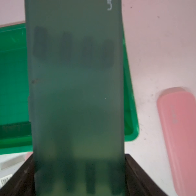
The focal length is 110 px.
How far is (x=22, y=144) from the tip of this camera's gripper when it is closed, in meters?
0.18

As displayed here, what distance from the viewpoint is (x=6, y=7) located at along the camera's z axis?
0.28m

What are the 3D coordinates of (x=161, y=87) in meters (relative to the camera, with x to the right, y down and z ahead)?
(0.155, -0.023, 0.294)

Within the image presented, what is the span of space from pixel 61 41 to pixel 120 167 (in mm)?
82

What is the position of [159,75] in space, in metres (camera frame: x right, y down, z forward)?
(0.151, -0.051, 0.297)

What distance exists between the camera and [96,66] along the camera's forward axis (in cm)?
6.9

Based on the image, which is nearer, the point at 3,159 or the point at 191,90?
the point at 3,159

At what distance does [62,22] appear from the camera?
67 mm

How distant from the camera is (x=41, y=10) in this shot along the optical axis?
6.5cm

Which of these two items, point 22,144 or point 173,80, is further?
point 173,80

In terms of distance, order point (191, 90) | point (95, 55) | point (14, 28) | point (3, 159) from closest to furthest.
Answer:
1. point (95, 55)
2. point (14, 28)
3. point (3, 159)
4. point (191, 90)

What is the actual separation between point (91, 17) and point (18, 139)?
27.7cm

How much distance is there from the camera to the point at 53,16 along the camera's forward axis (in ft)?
0.22

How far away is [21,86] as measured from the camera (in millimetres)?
258

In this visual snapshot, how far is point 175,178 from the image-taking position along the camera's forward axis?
0.28m

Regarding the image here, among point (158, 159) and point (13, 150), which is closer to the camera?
point (13, 150)

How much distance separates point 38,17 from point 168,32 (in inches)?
13.61

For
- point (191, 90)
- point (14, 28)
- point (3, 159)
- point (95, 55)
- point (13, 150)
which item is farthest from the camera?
point (191, 90)

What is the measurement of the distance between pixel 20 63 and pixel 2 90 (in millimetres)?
80

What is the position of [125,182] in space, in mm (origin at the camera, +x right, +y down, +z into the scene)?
(16, 49, 71)

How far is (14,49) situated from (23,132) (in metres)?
0.20

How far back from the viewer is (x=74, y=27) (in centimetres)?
6.8

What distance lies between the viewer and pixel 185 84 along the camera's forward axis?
0.986 feet

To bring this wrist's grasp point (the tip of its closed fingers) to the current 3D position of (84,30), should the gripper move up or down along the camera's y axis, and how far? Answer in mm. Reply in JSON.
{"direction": "up", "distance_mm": 90}

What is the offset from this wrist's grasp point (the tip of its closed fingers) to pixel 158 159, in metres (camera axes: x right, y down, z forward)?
(0.150, 0.084, 0.183)

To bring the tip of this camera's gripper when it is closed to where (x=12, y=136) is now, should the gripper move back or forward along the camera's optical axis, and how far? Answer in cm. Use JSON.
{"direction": "forward", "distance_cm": 15.1}

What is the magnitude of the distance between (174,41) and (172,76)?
0.09m
